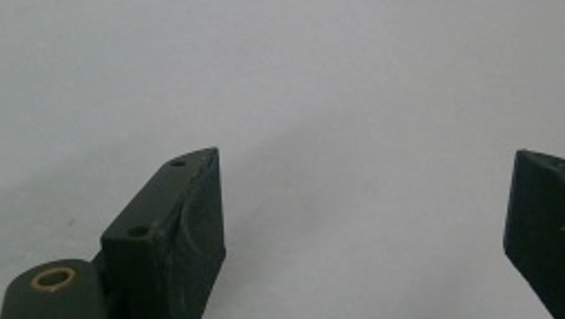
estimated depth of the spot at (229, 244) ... 138mm.
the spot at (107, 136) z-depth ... 139mm.
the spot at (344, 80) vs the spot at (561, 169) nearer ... The spot at (561, 169).
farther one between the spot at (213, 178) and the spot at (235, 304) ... The spot at (235, 304).
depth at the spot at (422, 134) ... 181mm.
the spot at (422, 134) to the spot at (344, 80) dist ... 36mm.
